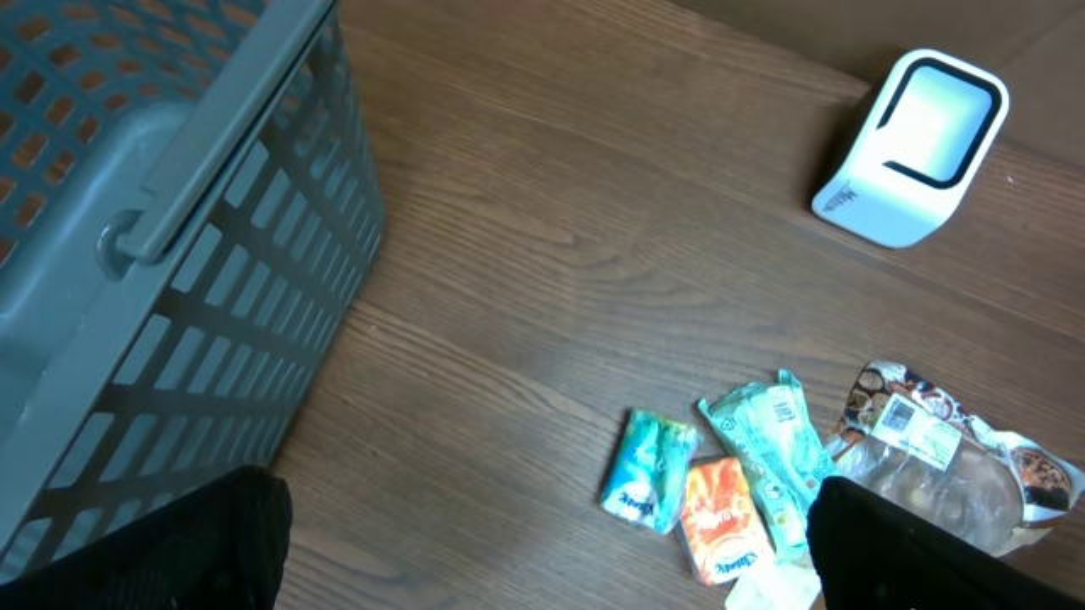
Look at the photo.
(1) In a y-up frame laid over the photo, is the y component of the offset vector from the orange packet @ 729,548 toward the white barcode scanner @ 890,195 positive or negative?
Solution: positive
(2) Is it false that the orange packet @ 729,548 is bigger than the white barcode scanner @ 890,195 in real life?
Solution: yes
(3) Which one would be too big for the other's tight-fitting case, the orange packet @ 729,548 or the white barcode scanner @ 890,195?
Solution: the white barcode scanner
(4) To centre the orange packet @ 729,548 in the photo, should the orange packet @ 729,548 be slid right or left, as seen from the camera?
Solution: left
